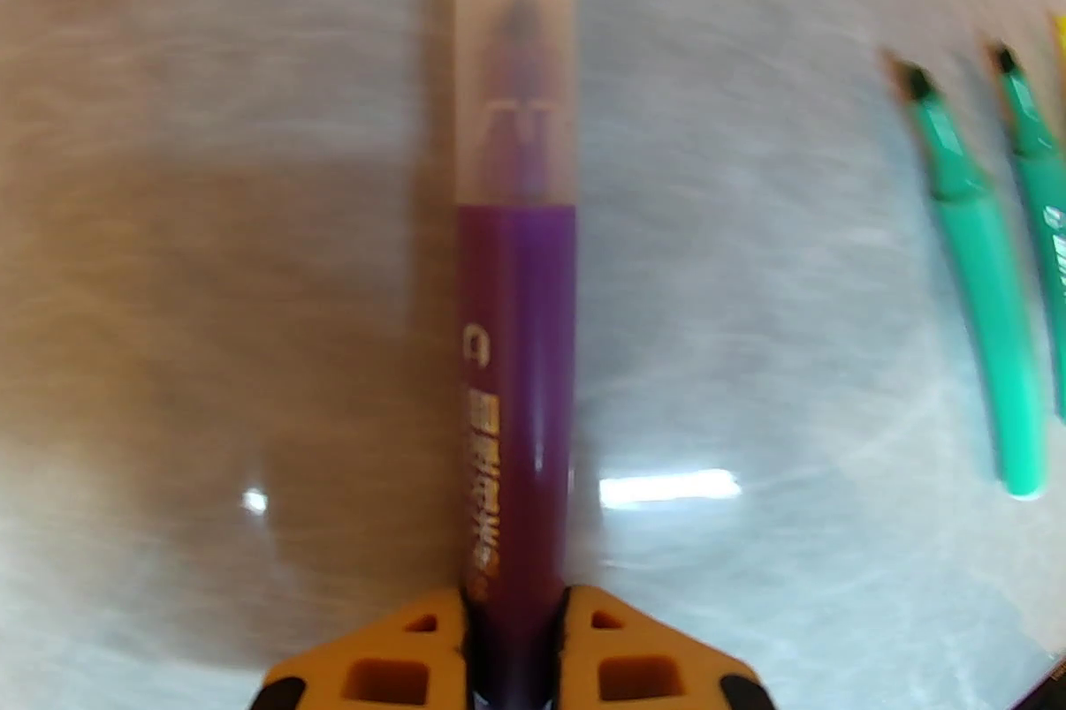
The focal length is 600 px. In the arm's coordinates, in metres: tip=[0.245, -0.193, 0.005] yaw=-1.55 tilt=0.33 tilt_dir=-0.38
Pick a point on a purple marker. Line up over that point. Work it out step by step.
Purple marker: at (513, 367)
Spot straight below the gripper: (466, 586)
Error right in the image ≈ 0.004 m
Error up in the image ≈ 0.042 m
Image right, in the arm's axes = (cos(yaw), sin(yaw)) = (cos(-1.55), sin(-1.55)) = (0.021, -1.000)
Image up, in the arm's axes = (-sin(yaw), cos(yaw)) = (1.000, 0.021)
Move = error right × image right + error up × image up = 0.004 × (0.021, -1.000) + 0.042 × (1.000, 0.021) = (0.042, -0.003) m
New position = tip + move = (0.245, -0.193) + (0.042, -0.003) = (0.287, -0.196) m
Distance to move = √(0.042² + (-0.003)²) = 0.042 m
Lined up before the move (within 0.02 m)? 0.042 ≥ 0.02, so no
